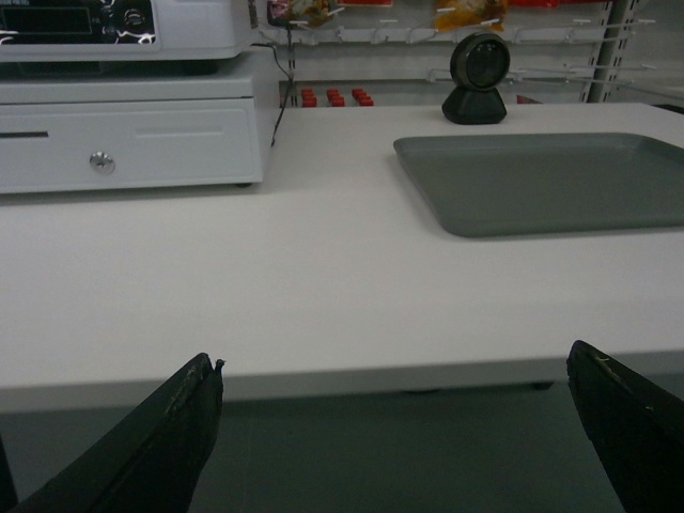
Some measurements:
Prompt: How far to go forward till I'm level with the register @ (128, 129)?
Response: Around 13.7 inches.

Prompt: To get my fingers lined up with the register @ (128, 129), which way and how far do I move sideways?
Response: Left 8.6 inches.

